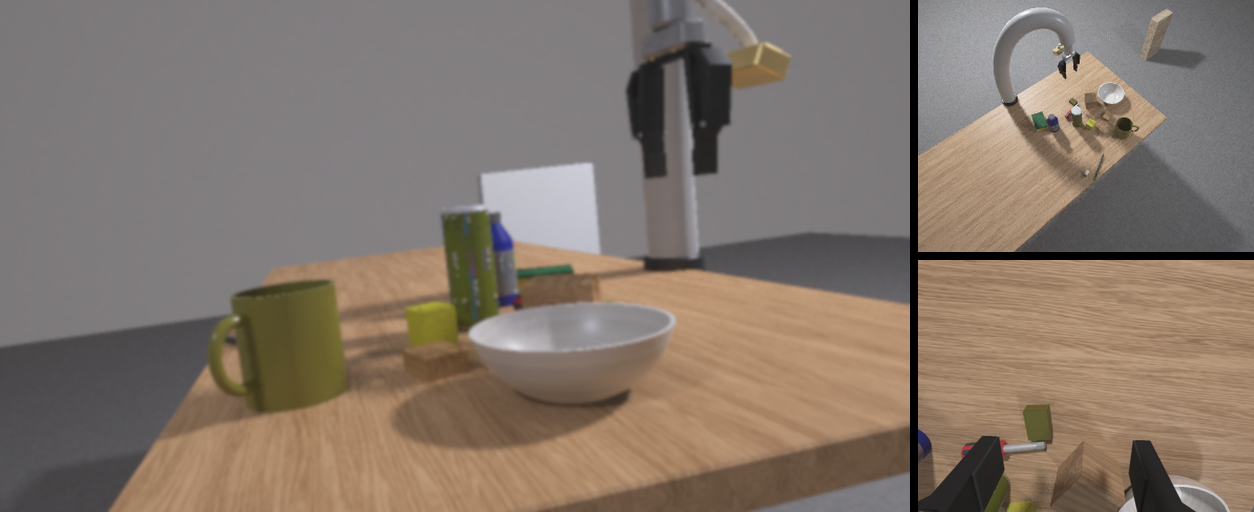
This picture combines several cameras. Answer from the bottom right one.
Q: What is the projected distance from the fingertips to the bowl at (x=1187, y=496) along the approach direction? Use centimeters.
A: 13.7 centimeters
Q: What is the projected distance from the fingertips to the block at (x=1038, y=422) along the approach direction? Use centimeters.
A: 12.7 centimeters
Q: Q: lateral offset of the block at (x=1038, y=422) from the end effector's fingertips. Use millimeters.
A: Left: 48 millimeters
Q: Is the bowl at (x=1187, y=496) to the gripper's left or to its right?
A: Right
